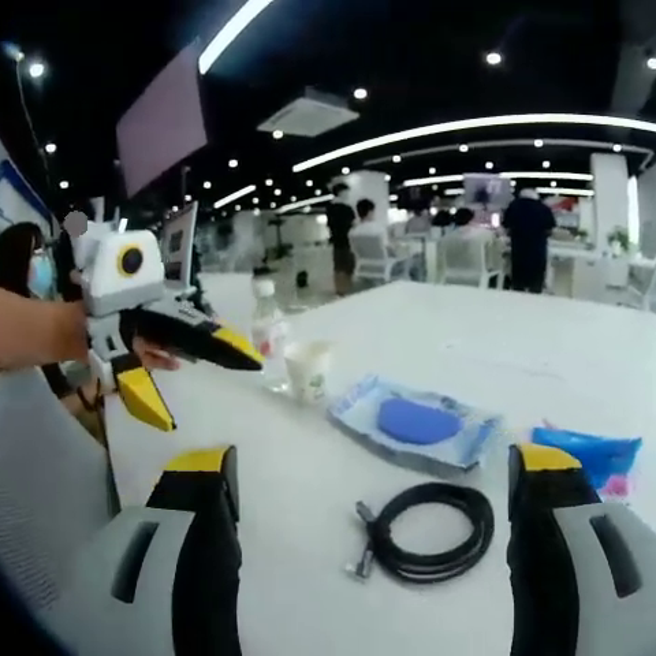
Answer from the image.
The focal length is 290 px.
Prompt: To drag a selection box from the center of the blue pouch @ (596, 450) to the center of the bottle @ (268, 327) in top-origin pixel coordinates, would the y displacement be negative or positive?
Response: negative

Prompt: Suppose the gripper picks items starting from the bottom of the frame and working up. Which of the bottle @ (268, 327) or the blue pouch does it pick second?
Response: the bottle

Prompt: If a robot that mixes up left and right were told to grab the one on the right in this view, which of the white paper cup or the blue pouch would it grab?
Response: the white paper cup

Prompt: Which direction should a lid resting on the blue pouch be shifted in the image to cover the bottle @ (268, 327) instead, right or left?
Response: left

